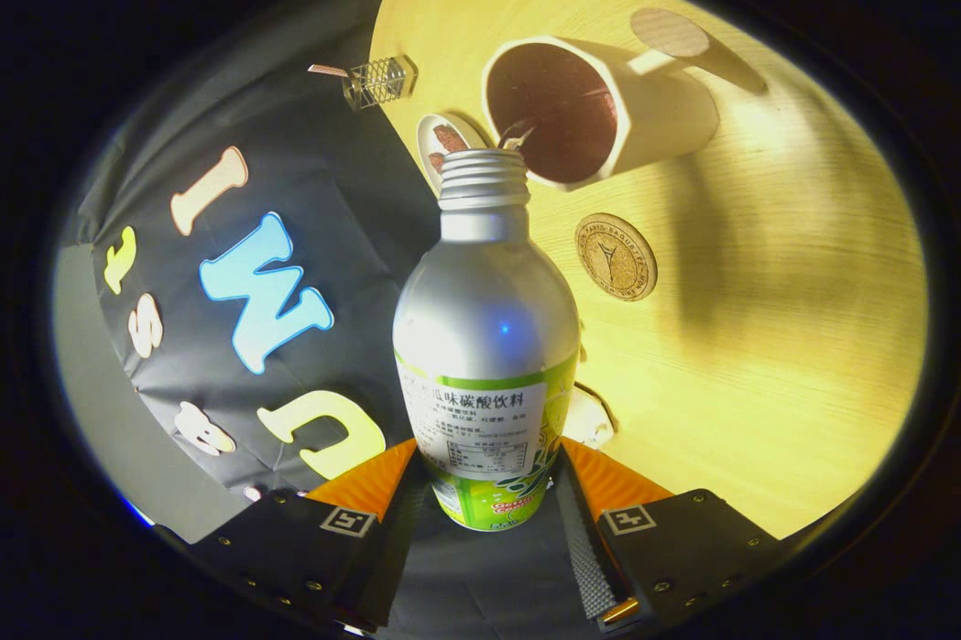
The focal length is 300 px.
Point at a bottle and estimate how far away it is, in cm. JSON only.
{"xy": [487, 348], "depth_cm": 7.6}
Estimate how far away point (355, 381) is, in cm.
64.7
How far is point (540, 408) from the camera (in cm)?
8.8
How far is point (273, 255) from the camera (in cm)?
54.7
